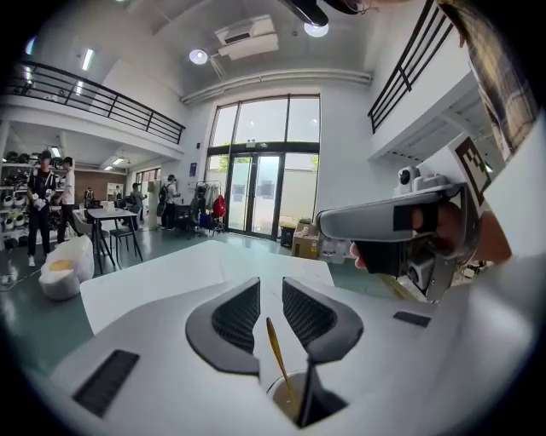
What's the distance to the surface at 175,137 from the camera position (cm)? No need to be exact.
349
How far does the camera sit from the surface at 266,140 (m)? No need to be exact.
3.36
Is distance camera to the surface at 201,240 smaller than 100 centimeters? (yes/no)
no
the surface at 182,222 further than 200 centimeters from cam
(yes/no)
yes
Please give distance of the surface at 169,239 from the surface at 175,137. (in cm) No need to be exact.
361
